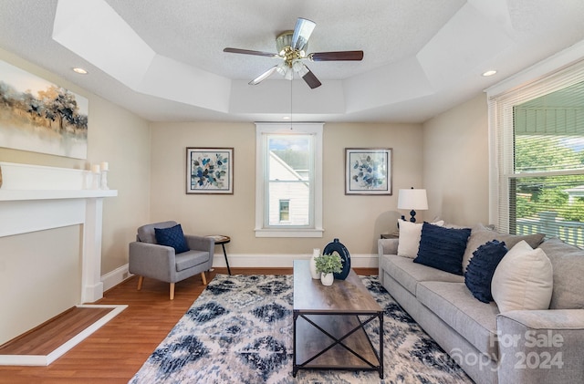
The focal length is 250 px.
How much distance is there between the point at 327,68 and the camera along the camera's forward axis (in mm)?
3246

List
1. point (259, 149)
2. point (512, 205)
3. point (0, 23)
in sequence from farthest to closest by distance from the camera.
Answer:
point (259, 149), point (512, 205), point (0, 23)

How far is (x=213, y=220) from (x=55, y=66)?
106 inches

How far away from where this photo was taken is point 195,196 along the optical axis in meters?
4.31

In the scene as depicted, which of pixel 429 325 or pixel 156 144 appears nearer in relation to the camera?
pixel 429 325

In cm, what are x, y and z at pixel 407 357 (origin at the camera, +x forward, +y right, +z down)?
(198, 90, 129)

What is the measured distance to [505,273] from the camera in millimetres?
1693

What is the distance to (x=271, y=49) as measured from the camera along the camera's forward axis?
2.80 m

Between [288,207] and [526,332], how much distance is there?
3.33 meters

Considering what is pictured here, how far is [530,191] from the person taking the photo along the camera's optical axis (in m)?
2.53

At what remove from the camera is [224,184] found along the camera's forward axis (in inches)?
169

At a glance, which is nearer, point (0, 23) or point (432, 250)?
point (0, 23)

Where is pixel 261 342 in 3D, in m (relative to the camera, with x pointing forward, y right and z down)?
(2.17, -0.26, 1.29)

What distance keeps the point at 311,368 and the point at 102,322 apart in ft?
6.89

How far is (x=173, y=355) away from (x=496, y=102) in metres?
4.03

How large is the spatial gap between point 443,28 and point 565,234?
214 cm

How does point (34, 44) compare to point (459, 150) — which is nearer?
point (34, 44)

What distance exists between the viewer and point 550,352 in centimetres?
130

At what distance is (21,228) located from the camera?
2.23 m

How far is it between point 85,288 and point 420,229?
158 inches

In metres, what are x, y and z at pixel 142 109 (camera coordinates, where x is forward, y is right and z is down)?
(3.66, -2.16, -1.19)

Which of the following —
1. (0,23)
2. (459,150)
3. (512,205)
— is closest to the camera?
(0,23)

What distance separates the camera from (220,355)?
79.0 inches
